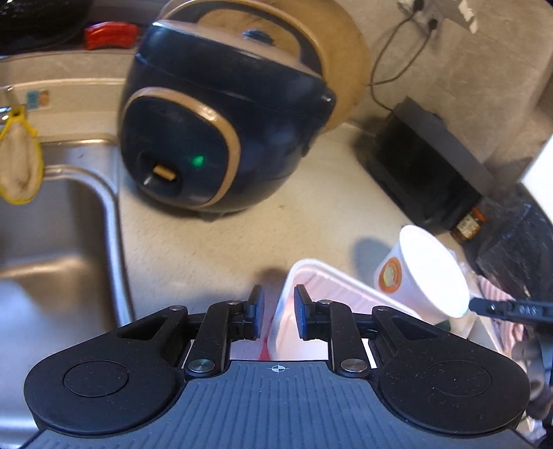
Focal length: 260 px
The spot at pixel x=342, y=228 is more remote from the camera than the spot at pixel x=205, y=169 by 20.6 cm.
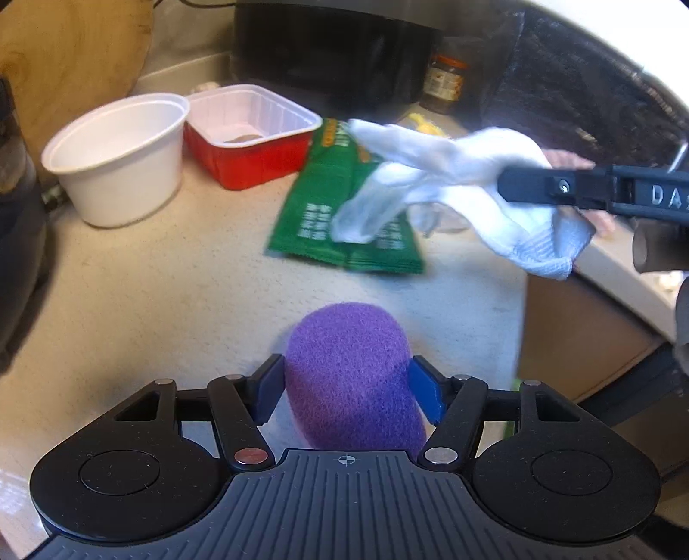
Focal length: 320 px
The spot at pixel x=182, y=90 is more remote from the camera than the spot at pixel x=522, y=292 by 19.2 cm.
